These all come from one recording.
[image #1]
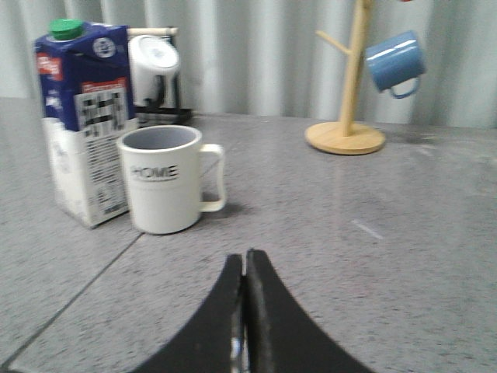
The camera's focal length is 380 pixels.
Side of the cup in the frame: left.
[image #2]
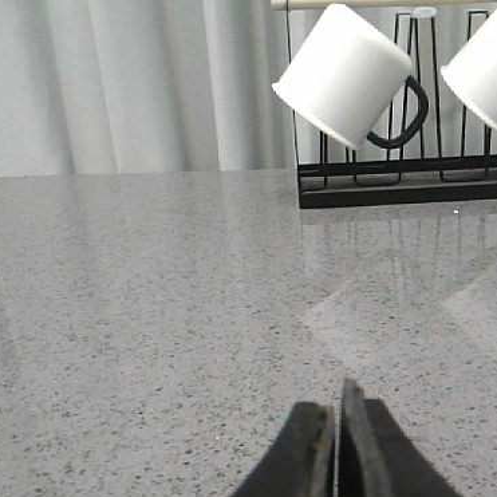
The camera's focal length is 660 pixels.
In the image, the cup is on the right.
